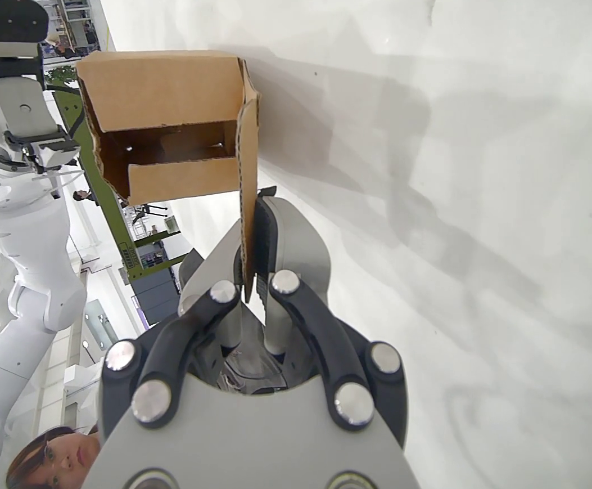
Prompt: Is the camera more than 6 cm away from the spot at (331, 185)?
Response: yep

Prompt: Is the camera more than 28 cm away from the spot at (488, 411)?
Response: nope

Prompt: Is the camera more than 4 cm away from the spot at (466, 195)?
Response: yep

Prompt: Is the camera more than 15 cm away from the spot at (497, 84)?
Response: nope

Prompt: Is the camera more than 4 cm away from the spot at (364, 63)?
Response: yep

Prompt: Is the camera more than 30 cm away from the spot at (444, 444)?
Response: nope

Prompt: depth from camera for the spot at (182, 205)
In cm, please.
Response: Close to 50.3 cm.

